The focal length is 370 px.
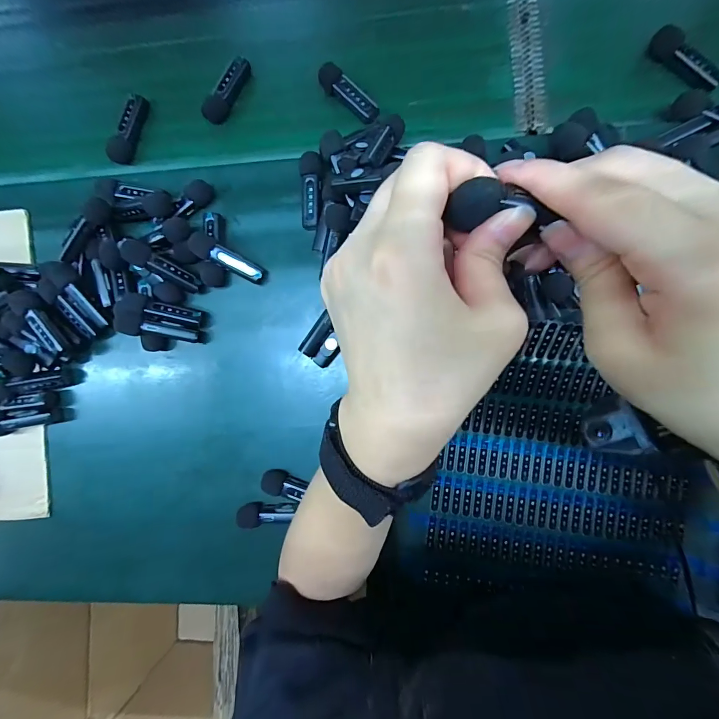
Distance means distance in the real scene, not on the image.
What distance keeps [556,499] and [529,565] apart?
61mm

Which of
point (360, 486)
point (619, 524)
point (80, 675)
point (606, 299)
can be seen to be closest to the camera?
point (606, 299)

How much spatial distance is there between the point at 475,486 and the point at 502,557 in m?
0.06

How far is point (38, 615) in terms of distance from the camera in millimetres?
520

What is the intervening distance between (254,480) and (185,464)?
6.9 centimetres

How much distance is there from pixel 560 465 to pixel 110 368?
41.8cm

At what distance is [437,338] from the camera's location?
11.4cm

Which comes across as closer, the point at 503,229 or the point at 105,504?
the point at 503,229

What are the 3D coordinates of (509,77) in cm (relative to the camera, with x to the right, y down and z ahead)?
(13.5, -25.2, 32.8)

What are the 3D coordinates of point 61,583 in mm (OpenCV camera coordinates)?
(-307, 230, 377)

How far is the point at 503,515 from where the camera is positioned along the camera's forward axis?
31.4cm

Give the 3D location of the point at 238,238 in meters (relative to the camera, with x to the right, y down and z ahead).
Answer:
(-0.110, -0.110, 0.332)

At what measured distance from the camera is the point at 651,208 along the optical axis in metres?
0.10

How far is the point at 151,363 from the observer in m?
0.34

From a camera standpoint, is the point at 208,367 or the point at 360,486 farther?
the point at 208,367

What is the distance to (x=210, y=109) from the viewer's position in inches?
13.38

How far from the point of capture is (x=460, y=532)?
0.32 metres

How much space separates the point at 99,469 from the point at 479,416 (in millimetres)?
362

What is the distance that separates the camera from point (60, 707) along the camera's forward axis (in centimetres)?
54.4

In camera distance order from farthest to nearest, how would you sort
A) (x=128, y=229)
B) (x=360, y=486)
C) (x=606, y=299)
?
(x=128, y=229) > (x=360, y=486) > (x=606, y=299)

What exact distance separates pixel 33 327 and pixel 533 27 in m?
0.52

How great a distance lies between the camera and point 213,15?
900mm

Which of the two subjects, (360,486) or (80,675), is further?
(80,675)
